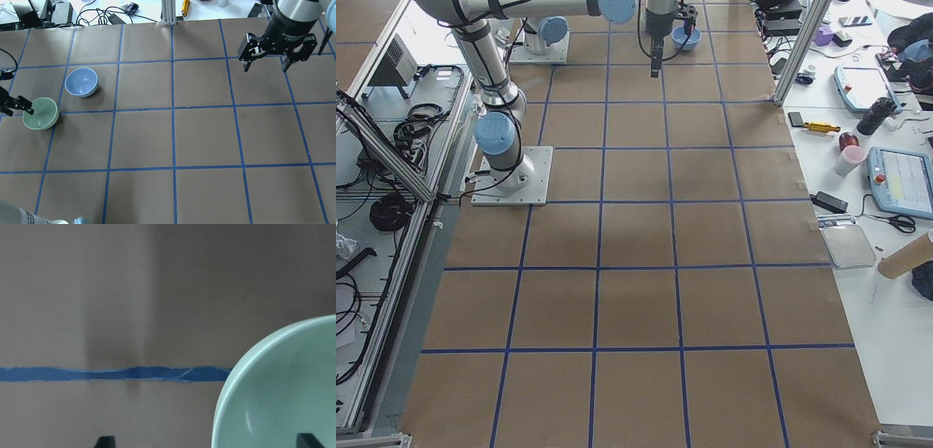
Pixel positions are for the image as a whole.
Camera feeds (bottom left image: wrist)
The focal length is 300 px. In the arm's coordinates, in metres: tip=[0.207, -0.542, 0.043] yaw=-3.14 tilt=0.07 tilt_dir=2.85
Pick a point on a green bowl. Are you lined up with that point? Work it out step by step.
Green bowl: at (309, 404)
Spot straight below the gripper: (195, 410)
Gap right in the picture ≈ 0.076 m
Gap up in the picture ≈ 0.003 m
Picture right, in the arm's axes = (cos(yaw), sin(yaw)) = (cos(-3.14), sin(-3.14)) = (-1.000, -0.002)
Picture up, in the arm's axes = (-sin(yaw), cos(yaw)) = (0.002, -1.000)
Move = gap right * picture right + gap up * picture up = 0.076 * (-1.000, -0.002) + 0.003 * (0.002, -1.000) = (-0.076, -0.003) m
Goal = tip + move = (0.207, -0.542) + (-0.076, -0.003) = (0.131, -0.545) m
Distance to move = sqrt((-0.076)^2 + (-0.003)^2) = 0.076 m
Lined up (within 0.02 m)? 0.076 >= 0.02, so no
